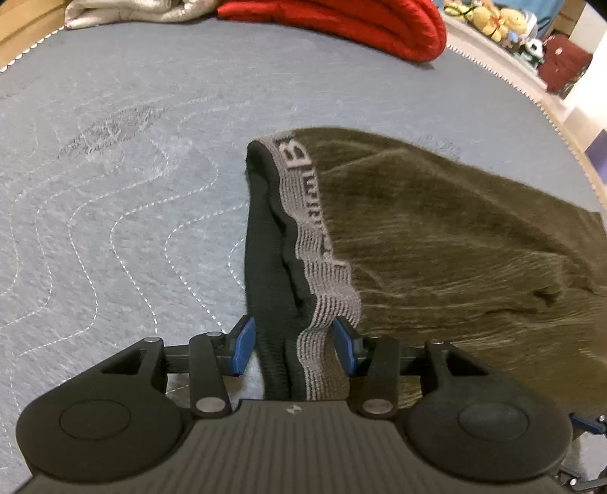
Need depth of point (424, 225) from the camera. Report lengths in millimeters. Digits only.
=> 243
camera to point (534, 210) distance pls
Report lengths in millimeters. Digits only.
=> 347
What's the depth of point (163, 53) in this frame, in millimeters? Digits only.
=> 376
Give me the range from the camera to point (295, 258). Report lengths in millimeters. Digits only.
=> 186
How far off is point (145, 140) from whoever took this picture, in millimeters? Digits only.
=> 260
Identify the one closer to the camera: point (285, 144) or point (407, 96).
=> point (285, 144)
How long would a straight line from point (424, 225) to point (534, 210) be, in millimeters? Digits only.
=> 292
